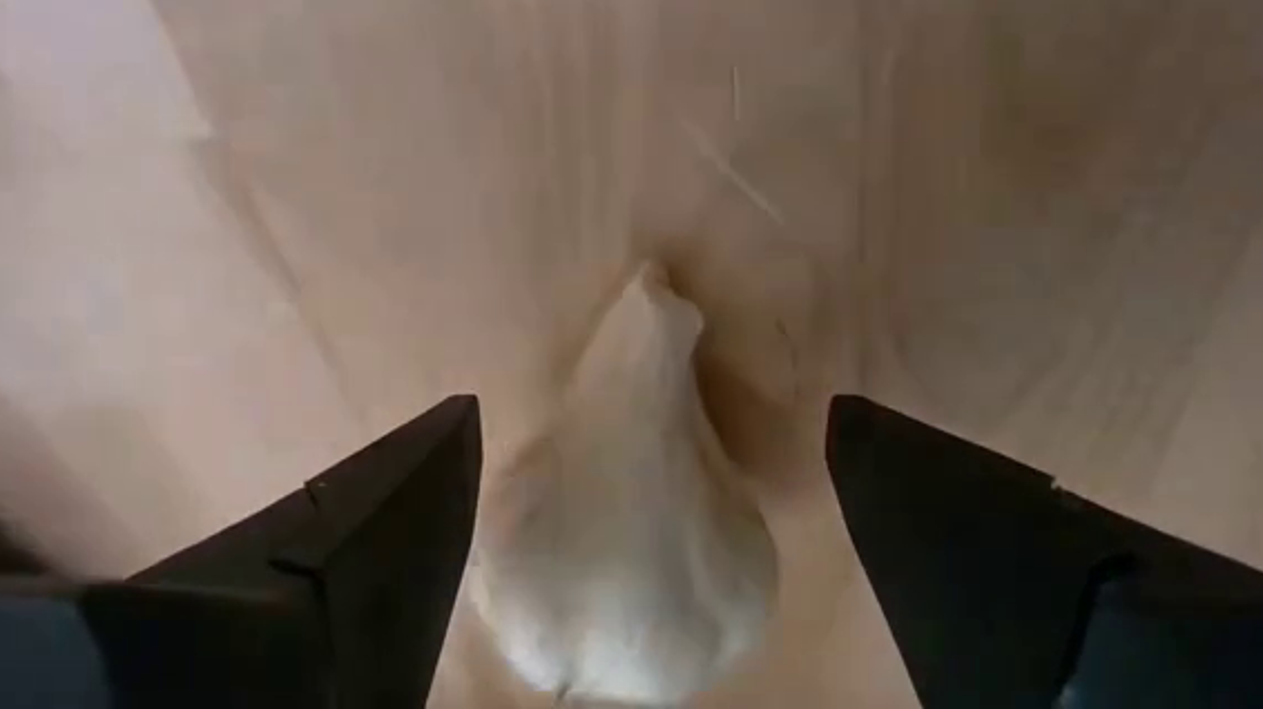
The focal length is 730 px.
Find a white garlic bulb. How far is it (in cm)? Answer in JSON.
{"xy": [621, 509], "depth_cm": 10.8}
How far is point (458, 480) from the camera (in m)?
0.092
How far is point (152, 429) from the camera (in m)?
0.166
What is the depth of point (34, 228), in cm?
13.2
